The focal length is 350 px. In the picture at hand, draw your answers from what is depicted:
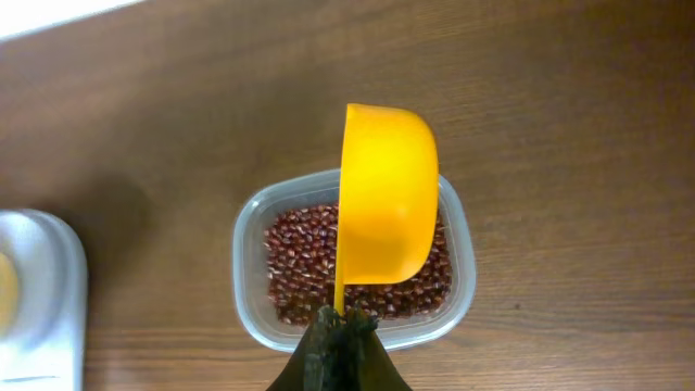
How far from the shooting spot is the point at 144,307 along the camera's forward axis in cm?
33.5

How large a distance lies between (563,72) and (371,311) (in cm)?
26.2

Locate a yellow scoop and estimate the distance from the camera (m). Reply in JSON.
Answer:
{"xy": [388, 196], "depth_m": 0.099}

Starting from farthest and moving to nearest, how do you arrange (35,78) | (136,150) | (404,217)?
(35,78), (136,150), (404,217)

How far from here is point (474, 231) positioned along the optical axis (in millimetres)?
289

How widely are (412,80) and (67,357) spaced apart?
0.405m

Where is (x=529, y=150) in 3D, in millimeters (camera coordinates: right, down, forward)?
(156, -38, 295)

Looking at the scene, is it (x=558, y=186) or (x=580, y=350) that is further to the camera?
(x=558, y=186)

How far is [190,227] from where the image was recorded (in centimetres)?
34.5

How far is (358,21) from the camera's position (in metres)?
0.361

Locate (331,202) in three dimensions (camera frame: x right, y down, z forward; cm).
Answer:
(-1.0, 0.6, 27.4)

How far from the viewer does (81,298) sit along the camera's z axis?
1.104 feet

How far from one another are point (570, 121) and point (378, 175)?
10.69 inches

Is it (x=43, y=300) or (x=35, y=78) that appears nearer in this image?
(x=43, y=300)

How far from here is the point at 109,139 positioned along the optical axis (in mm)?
393

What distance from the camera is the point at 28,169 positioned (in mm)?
408

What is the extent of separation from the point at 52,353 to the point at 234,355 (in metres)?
0.171

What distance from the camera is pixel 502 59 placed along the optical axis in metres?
0.320
